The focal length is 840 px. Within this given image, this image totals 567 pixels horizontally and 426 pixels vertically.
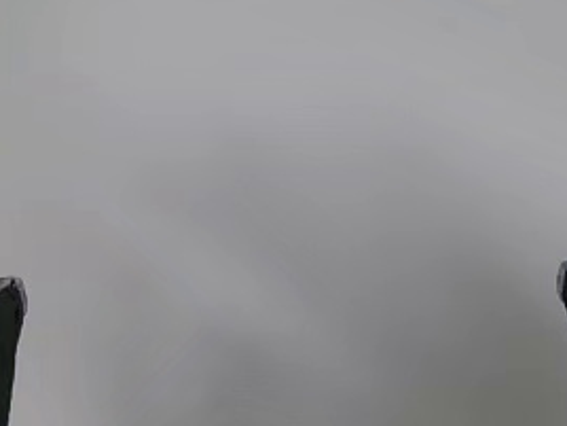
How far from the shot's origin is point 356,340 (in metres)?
0.174

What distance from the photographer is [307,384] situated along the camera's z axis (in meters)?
0.167

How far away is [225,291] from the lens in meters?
0.181

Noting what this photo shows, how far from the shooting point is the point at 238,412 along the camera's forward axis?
0.162 meters

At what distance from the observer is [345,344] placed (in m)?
0.173
